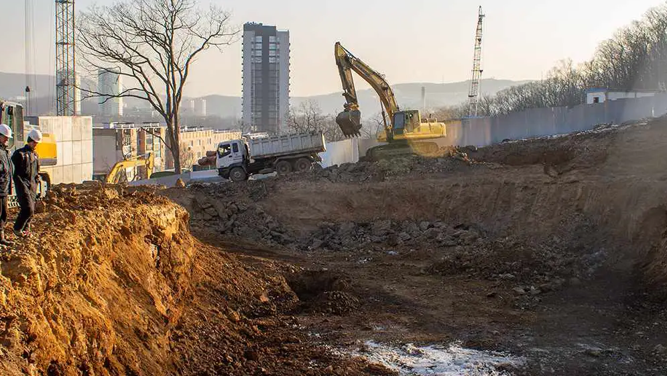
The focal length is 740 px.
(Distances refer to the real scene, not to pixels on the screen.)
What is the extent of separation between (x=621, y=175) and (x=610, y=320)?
29.6 feet

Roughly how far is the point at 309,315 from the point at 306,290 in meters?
2.53

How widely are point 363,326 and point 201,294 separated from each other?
2.89 m

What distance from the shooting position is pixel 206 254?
49.4 ft

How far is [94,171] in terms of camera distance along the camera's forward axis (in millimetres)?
58514

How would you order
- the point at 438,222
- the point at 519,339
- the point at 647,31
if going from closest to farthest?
the point at 519,339 < the point at 438,222 < the point at 647,31

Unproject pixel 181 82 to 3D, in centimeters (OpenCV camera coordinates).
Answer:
(-831, -575, 4070)

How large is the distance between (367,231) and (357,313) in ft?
25.6

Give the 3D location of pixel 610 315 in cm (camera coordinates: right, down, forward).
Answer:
(491, 226, 1305)

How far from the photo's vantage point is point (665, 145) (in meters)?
22.2

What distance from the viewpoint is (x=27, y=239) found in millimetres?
8891

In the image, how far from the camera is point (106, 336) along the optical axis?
8178 millimetres

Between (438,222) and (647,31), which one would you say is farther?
(647,31)

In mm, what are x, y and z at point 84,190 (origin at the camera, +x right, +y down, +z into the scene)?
(-5771, 58, 17192)

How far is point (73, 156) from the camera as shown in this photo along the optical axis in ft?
142

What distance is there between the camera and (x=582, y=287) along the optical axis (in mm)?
15092

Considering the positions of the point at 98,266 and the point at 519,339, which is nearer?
the point at 98,266

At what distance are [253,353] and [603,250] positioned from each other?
1022 cm

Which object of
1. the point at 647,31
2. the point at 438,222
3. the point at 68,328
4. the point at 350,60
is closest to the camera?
the point at 68,328

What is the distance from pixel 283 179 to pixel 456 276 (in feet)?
32.1

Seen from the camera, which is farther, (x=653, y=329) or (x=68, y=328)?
(x=653, y=329)

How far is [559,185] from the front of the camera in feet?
67.5

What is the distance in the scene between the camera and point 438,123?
30876mm
